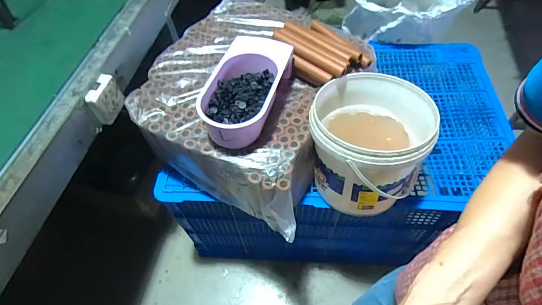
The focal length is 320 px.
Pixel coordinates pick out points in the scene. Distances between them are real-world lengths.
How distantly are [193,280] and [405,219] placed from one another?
2.729 ft

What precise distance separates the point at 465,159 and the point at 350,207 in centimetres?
39.4

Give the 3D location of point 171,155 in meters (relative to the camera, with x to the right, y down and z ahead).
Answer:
(-0.245, 0.008, 0.786)

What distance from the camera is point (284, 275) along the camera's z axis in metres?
1.255

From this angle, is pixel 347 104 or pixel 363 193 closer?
pixel 363 193

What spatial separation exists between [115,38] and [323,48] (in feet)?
1.704

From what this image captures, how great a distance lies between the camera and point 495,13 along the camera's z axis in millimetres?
2153

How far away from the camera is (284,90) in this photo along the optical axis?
31.94 inches

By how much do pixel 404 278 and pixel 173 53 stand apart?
81.8cm

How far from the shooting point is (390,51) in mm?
1173

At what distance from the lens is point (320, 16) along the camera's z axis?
2077mm

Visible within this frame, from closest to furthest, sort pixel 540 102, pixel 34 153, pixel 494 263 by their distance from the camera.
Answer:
pixel 540 102, pixel 494 263, pixel 34 153

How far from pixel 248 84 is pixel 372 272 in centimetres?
95.0

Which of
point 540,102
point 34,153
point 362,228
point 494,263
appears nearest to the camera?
point 540,102

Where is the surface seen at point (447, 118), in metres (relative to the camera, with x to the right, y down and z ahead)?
(0.547, -0.106, 0.997)

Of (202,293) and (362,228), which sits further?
(202,293)

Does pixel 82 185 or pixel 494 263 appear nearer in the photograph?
pixel 494 263

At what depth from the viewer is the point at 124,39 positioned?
0.820 metres

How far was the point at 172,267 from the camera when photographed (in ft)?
4.216

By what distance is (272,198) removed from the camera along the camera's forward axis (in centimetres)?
66.6

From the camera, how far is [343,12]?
208.4cm

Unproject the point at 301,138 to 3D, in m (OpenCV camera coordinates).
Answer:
(0.067, -0.031, 0.702)

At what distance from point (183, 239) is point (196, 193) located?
0.554 m
